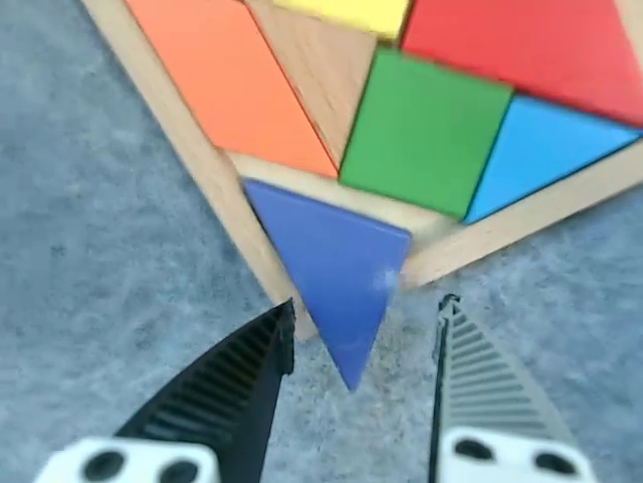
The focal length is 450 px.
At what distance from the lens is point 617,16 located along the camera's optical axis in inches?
4.14

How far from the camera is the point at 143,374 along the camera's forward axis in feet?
0.496

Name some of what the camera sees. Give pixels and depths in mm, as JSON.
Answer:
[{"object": "grey-felted counter", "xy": [89, 252], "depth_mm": 138}, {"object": "tray", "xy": [216, 176], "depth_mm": 121}]

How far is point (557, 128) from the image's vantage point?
0.370 feet

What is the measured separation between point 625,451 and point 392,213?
0.117 m

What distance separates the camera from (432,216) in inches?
5.05

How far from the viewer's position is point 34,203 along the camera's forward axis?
0.440ft

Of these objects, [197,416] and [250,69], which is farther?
[250,69]

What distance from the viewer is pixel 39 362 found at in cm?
15.1

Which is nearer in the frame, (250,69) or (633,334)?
(250,69)

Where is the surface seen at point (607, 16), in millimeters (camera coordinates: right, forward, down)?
(67, 105, -53)

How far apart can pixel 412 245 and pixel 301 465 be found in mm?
90

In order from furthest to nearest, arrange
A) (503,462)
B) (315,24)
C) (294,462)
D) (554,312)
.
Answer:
(294,462), (554,312), (315,24), (503,462)

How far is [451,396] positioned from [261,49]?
89 mm

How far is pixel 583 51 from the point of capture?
10.8 cm

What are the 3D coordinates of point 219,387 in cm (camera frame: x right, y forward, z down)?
(-2.1, 9.3, 3.0)

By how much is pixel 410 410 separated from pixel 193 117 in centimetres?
11.3

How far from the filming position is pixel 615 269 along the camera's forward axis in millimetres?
134
